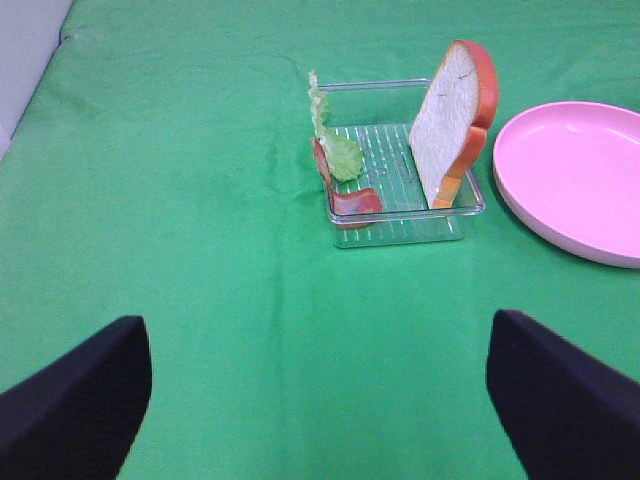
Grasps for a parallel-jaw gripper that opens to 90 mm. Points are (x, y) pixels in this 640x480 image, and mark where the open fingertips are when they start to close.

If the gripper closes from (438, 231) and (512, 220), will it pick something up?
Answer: No

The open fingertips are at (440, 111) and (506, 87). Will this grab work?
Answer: Yes

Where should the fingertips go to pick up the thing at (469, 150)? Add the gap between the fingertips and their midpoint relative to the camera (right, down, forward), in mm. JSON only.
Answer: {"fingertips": [[300, 176], [343, 169]], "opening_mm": 43, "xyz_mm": [4, -43, 473]}

